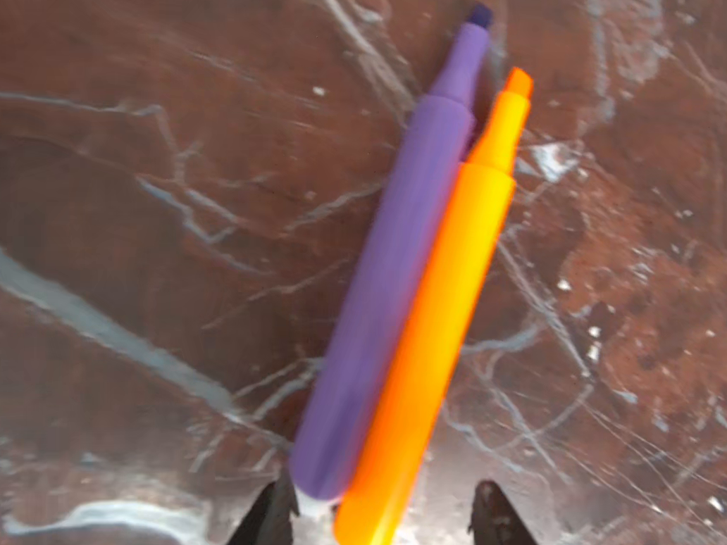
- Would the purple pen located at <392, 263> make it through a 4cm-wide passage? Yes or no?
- yes
